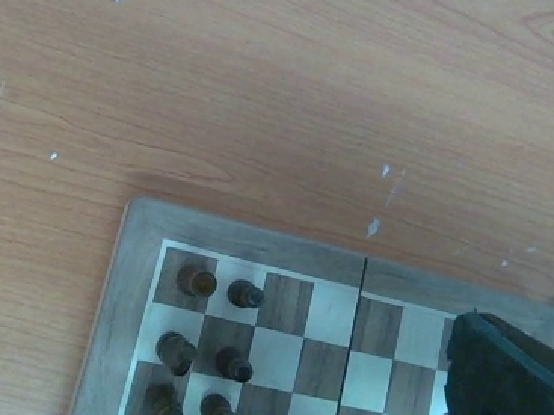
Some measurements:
To center the dark brown pawn at (234, 367) on the tool axis, the gripper moves 0.7 inches to the right and 6.4 inches down.
Counting only the direction the gripper points, the dark brown pawn at (234, 367) is ahead of the jaw tips by 6.0 inches.
